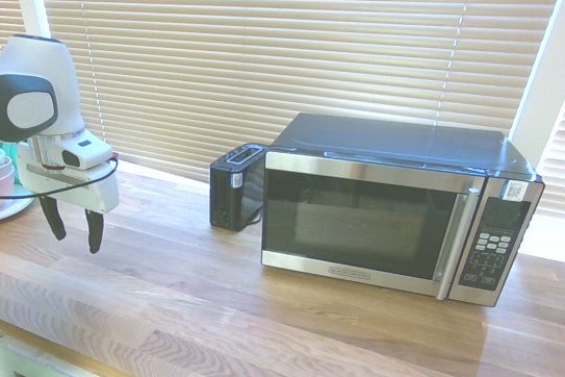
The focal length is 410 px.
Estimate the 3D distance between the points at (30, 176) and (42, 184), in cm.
2.6
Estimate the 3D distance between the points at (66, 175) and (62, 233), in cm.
15.0
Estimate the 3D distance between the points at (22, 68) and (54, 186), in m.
0.20
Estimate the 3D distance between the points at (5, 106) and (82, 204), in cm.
19.9
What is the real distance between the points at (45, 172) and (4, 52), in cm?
19.8
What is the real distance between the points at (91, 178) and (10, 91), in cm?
15.9
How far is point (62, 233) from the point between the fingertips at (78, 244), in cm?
4.2
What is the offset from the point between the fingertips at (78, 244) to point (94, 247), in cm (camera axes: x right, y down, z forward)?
4.0, 0.5, -3.2
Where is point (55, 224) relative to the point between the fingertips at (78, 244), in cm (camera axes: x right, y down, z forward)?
-3.8, -3.6, -0.9
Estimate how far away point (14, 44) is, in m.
0.54
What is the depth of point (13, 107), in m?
0.51
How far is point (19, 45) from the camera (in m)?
0.54
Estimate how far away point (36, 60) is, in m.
0.55
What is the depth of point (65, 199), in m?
0.68
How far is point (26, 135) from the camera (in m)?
0.54
